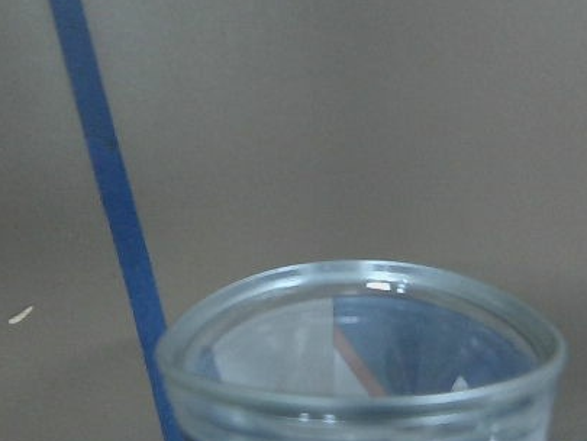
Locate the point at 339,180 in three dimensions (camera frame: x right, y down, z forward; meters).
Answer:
(0.015, -0.013, 0.222)

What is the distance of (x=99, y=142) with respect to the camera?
21.8cm

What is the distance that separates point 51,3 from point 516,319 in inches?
6.90

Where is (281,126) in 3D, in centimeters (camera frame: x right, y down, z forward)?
(-0.4, -3.0, 21.9)

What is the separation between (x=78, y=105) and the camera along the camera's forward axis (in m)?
0.22

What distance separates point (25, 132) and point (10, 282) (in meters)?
0.05

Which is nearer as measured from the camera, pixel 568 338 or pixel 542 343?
pixel 542 343

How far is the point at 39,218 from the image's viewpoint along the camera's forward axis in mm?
220

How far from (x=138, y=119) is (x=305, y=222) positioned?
63 millimetres

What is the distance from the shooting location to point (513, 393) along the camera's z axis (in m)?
0.19

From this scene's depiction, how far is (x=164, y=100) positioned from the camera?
21.6cm

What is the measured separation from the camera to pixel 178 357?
0.668 ft

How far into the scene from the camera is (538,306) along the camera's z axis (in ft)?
0.75

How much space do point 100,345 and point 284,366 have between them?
0.07 m

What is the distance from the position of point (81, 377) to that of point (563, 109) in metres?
0.18

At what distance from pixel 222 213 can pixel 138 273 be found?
3.4cm

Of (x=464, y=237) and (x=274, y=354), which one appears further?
(x=464, y=237)

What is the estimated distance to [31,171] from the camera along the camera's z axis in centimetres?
21.8

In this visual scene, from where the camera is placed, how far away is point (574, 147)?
22.3 cm

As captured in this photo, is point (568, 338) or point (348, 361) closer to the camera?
point (348, 361)

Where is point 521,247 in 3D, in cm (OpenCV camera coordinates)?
(7.7, 0.9, 22.7)
